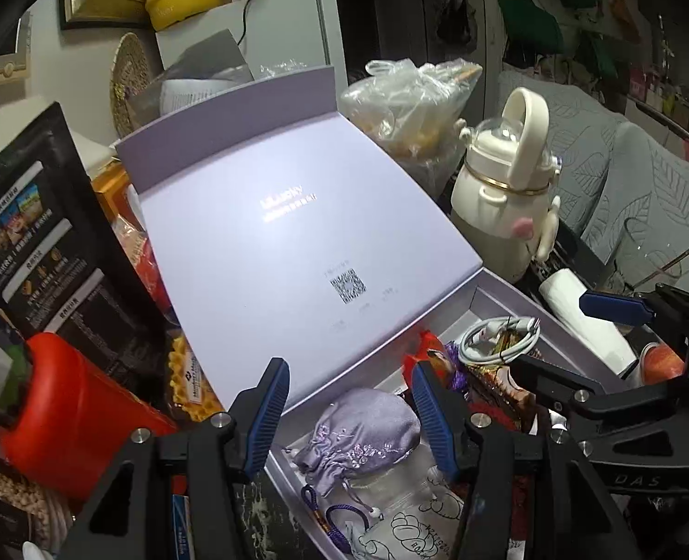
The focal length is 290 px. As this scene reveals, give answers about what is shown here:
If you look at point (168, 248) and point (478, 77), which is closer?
point (168, 248)

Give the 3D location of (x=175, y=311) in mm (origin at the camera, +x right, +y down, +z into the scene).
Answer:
(-115, 20, 169)

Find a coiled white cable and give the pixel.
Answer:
(492, 339)

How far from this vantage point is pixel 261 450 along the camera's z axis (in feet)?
0.240

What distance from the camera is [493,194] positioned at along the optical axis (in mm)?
201

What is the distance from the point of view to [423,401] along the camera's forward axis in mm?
99

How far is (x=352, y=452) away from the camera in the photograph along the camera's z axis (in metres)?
0.136

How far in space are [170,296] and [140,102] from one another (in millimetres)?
359

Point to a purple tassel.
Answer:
(452, 351)

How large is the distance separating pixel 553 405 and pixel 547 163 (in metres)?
0.192

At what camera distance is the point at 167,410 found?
7.90 inches

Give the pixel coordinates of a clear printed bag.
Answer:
[409, 533]

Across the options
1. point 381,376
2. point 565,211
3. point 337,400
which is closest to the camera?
point 337,400

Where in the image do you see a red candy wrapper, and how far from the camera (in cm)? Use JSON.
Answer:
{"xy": [429, 348], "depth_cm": 18.4}

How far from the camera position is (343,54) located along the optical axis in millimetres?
630

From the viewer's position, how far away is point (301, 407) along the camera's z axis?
0.534 ft

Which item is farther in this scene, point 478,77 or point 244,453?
point 478,77

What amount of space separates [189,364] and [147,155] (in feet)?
0.593

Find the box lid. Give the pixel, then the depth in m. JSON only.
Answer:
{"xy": [280, 237], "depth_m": 0.201}

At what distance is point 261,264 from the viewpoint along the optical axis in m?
0.191

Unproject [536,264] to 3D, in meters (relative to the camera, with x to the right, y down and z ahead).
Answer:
(0.236, -0.021, 0.291)

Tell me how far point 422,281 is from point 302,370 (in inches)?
4.16

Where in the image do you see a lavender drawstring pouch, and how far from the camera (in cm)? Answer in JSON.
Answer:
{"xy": [362, 435], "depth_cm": 14.0}
